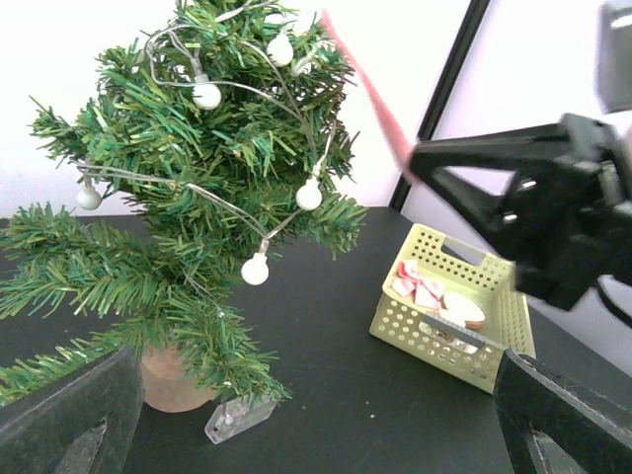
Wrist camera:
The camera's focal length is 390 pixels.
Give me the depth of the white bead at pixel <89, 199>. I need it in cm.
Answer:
About 26.4 centimetres.
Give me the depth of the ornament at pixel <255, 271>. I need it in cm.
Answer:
About 22.1 centimetres.
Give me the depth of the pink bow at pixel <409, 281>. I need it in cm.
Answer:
About 69.7 centimetres.
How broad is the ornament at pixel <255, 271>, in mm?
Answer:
15 millimetres wide.
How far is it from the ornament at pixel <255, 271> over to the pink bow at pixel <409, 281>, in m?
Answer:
I'd say 0.519 metres.
